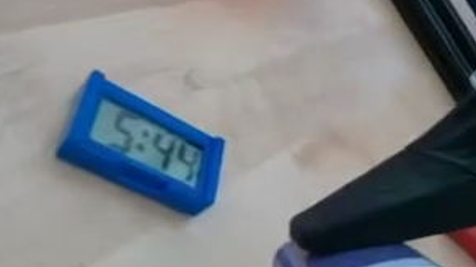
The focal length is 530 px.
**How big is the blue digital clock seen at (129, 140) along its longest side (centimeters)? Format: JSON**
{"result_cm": 6.0}

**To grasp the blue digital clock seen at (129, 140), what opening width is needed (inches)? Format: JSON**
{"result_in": 1.4}

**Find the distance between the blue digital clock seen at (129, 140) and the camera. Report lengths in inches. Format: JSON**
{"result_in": 8.0}

